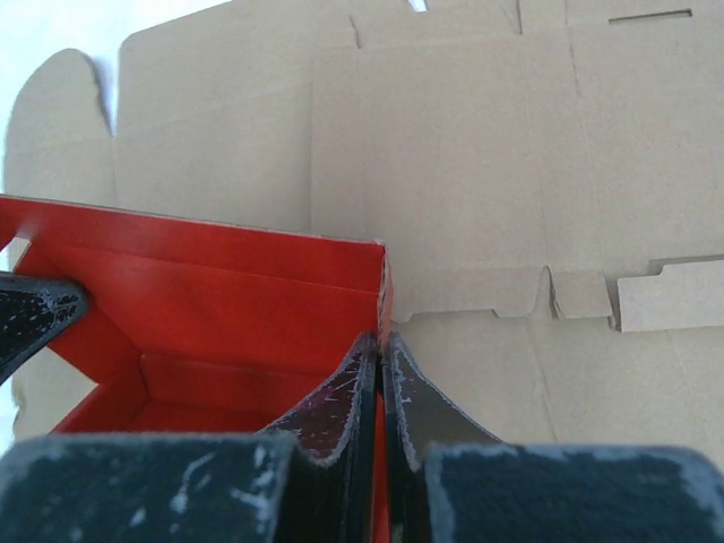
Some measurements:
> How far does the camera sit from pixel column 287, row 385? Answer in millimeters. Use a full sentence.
From where the picture was taken, pixel column 287, row 385 is about 219 millimeters away.
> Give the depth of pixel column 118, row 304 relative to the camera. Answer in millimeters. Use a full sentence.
Along the camera's viewing axis, pixel column 118, row 304 is 189 millimeters out.
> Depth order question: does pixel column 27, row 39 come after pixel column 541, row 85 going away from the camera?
Yes.
